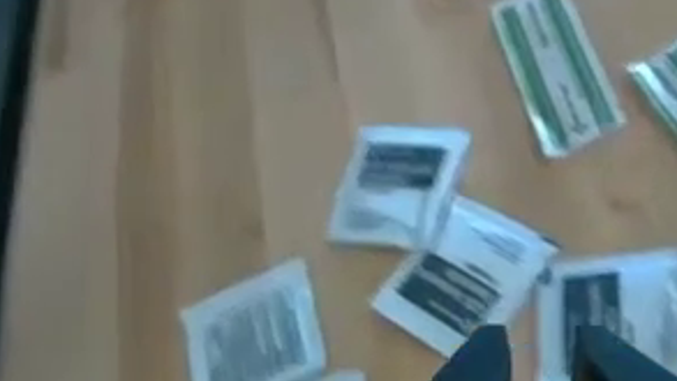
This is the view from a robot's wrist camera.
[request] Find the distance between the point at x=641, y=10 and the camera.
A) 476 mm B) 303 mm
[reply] B)
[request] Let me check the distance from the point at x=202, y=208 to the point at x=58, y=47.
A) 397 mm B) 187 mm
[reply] B)
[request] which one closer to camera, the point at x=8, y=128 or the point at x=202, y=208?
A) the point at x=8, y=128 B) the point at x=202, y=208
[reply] B)
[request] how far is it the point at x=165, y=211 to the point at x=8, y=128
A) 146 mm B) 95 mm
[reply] A)
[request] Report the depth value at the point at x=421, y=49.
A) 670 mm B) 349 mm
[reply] B)
